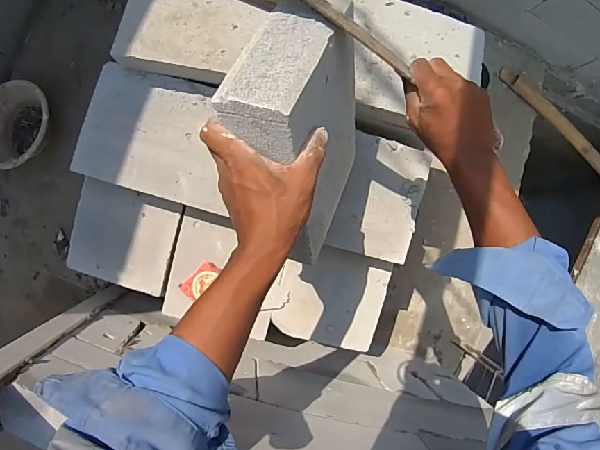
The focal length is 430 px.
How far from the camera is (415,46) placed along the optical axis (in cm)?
62.9

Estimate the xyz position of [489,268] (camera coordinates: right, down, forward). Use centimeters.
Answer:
(17.2, 4.0, 36.0)

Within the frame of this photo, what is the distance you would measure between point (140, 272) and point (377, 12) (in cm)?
61.1

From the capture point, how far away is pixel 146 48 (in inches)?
22.79

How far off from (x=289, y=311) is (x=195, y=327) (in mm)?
438

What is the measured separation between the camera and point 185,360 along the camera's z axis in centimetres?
32.8

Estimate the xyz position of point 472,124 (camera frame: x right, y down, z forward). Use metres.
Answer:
(0.178, -0.103, 0.406)

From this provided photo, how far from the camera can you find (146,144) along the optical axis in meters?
0.66

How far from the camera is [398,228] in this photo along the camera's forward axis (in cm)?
71.4

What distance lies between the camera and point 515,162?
1.27 m

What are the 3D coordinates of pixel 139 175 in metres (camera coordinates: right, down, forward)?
(-0.264, -0.081, 0.665)

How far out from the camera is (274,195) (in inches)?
14.79

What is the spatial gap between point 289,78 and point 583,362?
356 mm

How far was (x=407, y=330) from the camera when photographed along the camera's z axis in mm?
1255

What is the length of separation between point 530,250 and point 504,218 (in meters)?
0.05

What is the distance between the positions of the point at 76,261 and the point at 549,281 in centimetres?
75.5

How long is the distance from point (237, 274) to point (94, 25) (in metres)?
1.16

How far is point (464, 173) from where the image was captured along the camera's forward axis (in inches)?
16.33
